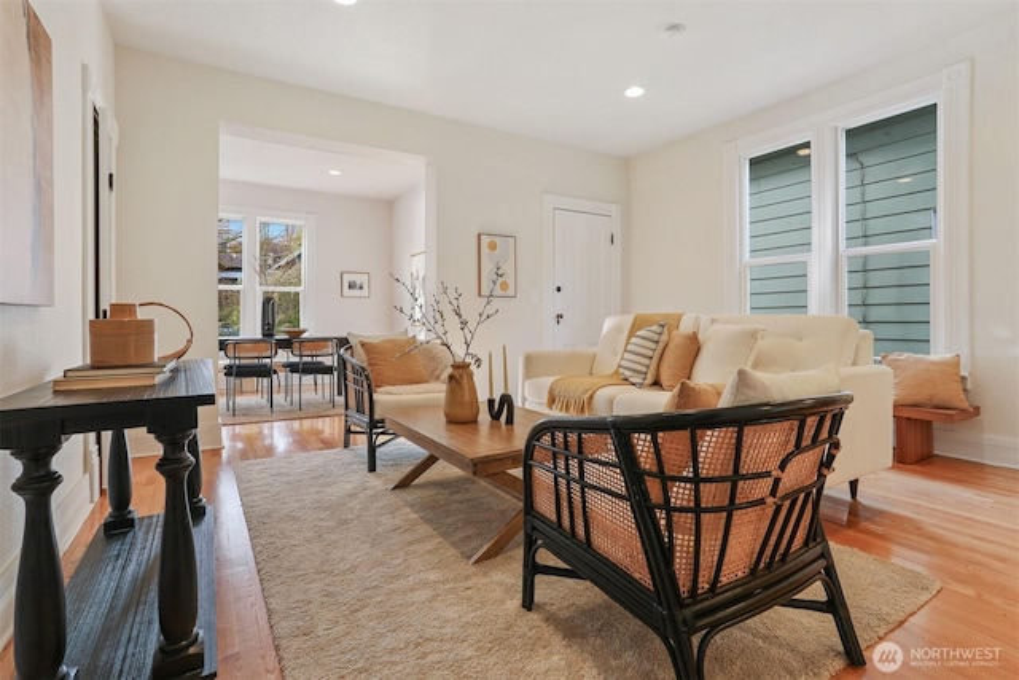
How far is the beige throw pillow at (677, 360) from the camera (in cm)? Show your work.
Opposite edges: (687, 331), (666, 390)
Real size ≈ 39.6 cm
Size in the image = √((687 - 666)² + (390 - 331)²) = 63 px
Focal length ≈ 520 px
Distance from the camera = focal length · real size / size in the image = 520 · 39.6 / 63 = 326.9 cm
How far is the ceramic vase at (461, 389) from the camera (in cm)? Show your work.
Opposite edges: (461, 361), (461, 424)
Real size ≈ 29.9 cm
Size in the image = 424 - 361 = 63 px
Distance from the camera = focal length · real size / size in the image = 520 · 29.9 / 63 = 246.8 cm
